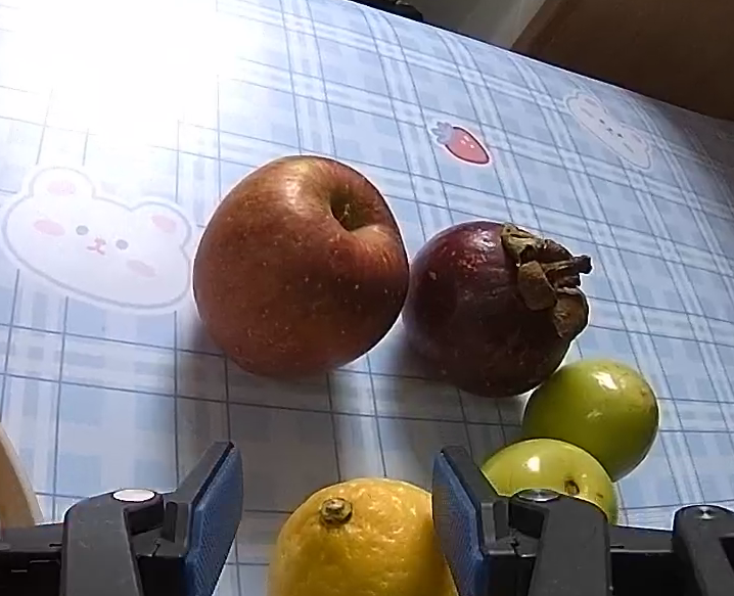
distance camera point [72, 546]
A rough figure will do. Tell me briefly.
From the lens, point [72, 546] is about 9 cm away.
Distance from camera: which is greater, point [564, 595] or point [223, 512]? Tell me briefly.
Of point [564, 595] and point [223, 512], the more remote from the camera is point [223, 512].
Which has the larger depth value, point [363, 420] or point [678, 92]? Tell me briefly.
Ranking point [363, 420] and point [678, 92] by depth, the farther comes out as point [678, 92].
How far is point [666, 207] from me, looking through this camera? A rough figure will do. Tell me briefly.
Measured from the camera, point [666, 207] is 43 cm away.
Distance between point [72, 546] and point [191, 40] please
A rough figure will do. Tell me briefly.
A string stretched from point [72, 546] to point [191, 40] would measure 28 cm.
